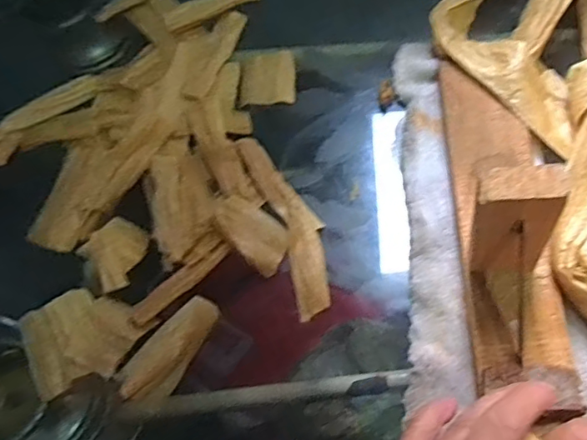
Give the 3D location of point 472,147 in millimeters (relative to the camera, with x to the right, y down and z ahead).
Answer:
(127, -52, 370)

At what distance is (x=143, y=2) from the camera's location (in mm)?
507

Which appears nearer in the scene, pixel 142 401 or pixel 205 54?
pixel 142 401

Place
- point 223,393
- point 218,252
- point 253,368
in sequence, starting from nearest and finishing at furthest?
point 218,252
point 223,393
point 253,368

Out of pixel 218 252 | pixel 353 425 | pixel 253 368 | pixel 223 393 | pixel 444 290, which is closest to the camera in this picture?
pixel 444 290

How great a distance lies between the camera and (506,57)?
0.38 meters

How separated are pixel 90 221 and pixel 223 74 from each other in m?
0.15

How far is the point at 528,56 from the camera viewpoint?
37.9 centimetres

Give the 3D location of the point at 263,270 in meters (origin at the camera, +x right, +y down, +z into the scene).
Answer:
(-0.017, 0.035, 0.376)

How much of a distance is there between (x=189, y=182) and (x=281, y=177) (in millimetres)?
63

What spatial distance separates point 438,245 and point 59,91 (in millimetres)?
313

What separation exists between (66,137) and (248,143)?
13.3 centimetres

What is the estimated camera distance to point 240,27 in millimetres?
475

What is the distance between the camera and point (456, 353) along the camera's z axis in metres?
0.33

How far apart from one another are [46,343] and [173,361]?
0.09 m

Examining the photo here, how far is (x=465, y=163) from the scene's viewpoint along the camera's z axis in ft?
1.20

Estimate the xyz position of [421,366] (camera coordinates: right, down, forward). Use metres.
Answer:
(0.081, 0.092, 0.327)

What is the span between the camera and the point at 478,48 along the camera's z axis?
1.304 feet

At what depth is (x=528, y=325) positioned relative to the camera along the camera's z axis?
31.2cm

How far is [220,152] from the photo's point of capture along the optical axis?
416mm

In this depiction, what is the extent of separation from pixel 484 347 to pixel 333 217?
0.470 feet

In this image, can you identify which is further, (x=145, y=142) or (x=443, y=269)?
(x=145, y=142)

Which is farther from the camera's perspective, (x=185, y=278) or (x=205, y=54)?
(x=205, y=54)
